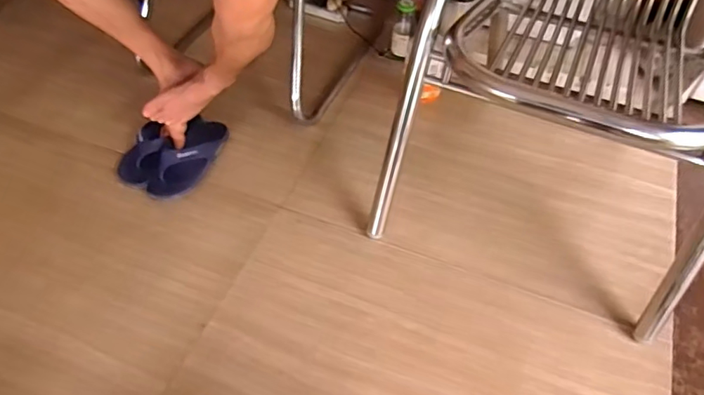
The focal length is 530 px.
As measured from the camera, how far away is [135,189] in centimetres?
118.9

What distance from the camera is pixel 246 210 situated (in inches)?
45.38

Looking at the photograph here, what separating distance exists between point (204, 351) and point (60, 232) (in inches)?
16.44

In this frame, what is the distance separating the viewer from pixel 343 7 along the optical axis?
5.301 feet

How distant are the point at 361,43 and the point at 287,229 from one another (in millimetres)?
653

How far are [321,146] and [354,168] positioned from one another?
111mm

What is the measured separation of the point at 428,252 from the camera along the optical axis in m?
1.125

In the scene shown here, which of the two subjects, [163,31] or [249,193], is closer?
[249,193]

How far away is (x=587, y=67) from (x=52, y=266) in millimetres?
1284

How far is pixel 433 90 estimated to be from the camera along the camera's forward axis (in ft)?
4.451

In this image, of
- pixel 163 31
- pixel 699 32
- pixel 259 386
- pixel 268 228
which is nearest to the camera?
pixel 259 386

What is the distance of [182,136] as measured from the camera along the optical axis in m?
1.234

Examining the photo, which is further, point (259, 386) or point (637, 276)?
point (637, 276)

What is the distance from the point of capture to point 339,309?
1.006 metres

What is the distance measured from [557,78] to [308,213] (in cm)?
71.2

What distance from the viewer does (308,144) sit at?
51.41 inches

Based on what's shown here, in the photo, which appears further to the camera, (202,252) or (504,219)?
(504,219)

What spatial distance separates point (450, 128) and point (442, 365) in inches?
25.37

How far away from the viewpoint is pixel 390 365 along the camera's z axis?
933mm

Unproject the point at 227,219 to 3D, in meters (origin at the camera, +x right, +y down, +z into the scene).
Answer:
(-0.267, 0.047, 1.137)

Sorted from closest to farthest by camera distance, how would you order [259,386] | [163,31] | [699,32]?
[259,386]
[699,32]
[163,31]

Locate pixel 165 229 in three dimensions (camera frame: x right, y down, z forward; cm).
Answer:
(-39.7, 6.7, 112.3)

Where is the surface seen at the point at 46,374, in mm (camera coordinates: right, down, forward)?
(-533, 309, 921)
